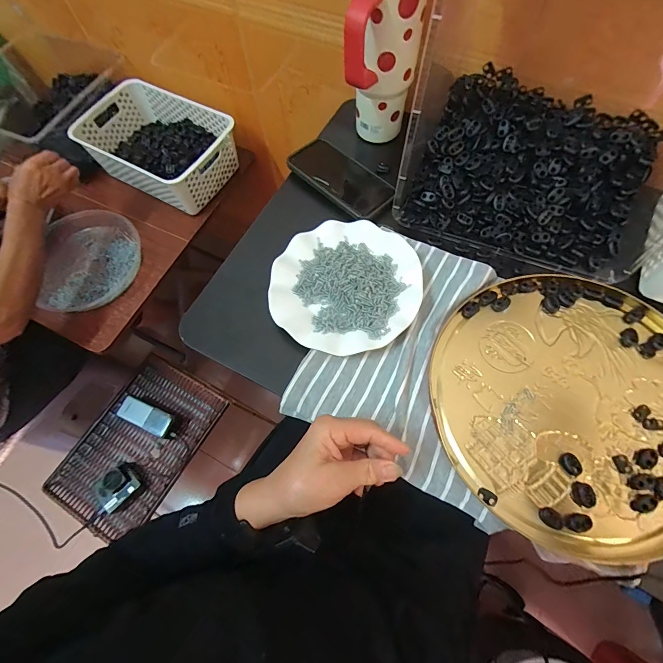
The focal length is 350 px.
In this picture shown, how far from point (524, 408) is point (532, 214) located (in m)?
0.240

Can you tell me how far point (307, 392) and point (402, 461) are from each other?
128 mm

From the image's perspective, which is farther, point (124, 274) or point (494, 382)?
point (124, 274)

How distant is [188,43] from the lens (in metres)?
0.875

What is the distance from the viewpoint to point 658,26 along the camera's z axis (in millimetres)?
370

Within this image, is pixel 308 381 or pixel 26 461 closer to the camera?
pixel 308 381

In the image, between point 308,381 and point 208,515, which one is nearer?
point 208,515

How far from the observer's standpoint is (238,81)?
71.7 centimetres

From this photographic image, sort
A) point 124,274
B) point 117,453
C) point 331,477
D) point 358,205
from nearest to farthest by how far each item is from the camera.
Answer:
point 331,477 → point 358,205 → point 124,274 → point 117,453

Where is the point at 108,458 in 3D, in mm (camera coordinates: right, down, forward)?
(-521, 297, 828)

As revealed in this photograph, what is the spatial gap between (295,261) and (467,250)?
9.03 inches

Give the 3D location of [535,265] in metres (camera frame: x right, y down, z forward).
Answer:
(0.265, -0.086, 0.461)

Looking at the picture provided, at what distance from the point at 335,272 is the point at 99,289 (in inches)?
21.36

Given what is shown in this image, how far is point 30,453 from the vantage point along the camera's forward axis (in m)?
0.904

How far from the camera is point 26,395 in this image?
0.793 meters

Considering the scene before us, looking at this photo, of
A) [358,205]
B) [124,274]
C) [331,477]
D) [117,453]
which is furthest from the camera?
[117,453]

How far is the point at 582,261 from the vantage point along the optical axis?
0.451 metres

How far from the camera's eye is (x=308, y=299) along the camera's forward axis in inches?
17.61

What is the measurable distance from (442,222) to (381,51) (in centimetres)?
21.9

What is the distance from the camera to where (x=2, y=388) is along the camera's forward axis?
73.8 centimetres

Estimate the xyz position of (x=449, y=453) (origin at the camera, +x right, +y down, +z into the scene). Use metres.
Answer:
(0.124, 0.128, 0.374)

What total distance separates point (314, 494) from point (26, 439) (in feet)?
3.163

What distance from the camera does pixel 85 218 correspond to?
79.0cm
